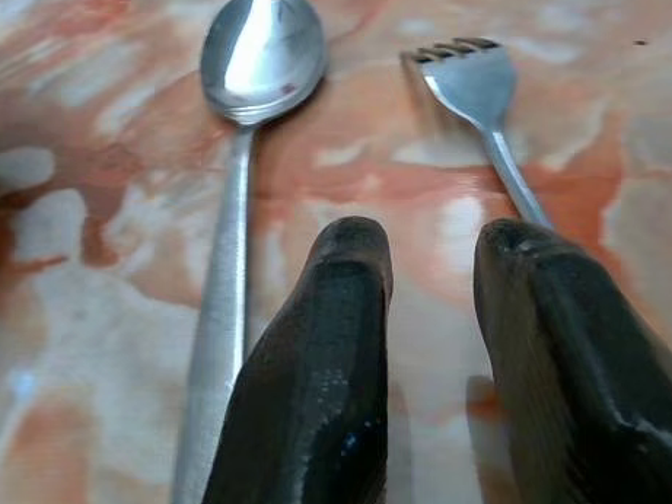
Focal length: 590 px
Q1. Judge whether the spot at (94,243) lies more than 0.09 m away from the camera. (Y/N)
A1. Y

Q2. Give me the range from the camera to the spot at (391,197).
A2. 0.144 m

Q3. Which is the more distant of the spot at (570,80) and the spot at (336,308)?
A3. The spot at (570,80)

